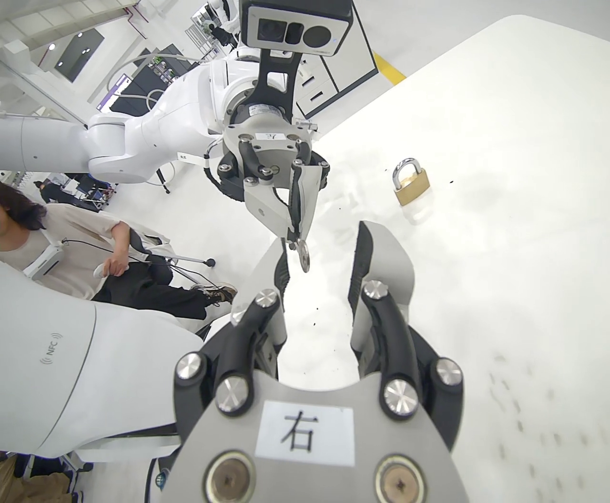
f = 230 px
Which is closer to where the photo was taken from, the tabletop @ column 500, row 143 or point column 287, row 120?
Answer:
point column 287, row 120
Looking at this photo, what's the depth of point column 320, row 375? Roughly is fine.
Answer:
26 centimetres
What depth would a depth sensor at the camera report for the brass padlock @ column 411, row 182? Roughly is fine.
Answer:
29 centimetres
